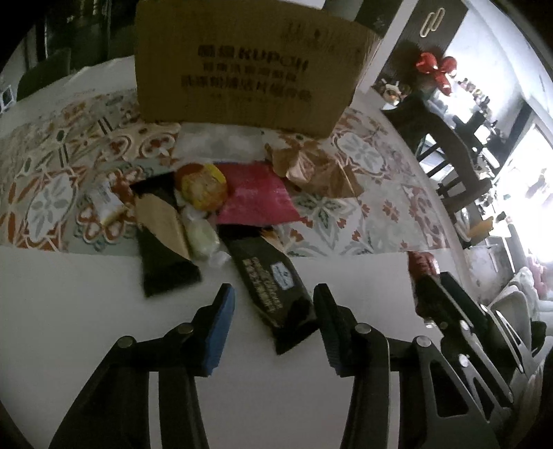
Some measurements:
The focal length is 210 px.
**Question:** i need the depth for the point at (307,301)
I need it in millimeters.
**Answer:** Around 130 mm.

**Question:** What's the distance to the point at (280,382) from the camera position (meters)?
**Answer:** About 0.111 m from the camera.

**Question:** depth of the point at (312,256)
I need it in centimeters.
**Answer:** Estimated at 15.9 cm.

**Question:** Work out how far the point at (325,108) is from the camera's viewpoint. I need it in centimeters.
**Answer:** Roughly 20.0 cm.

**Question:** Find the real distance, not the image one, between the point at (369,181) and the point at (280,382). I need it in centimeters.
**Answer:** Best guess: 22.0 cm.

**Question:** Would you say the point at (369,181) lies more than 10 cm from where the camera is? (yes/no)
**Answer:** yes

